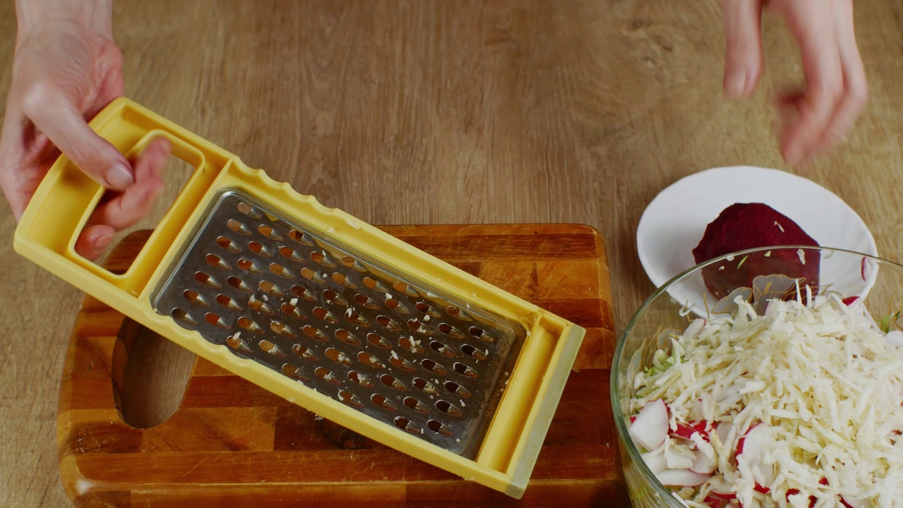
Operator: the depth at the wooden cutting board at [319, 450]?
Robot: 658 mm
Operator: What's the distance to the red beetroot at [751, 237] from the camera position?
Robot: 698 mm
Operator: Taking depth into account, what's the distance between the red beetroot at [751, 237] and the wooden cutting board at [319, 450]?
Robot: 284 mm
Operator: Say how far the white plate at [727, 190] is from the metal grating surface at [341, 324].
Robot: 296 mm
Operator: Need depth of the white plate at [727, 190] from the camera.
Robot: 782 mm
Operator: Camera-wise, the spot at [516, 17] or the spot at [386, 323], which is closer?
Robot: the spot at [386, 323]
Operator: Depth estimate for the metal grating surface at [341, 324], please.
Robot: 637 mm
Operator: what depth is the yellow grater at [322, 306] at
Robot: 641 mm
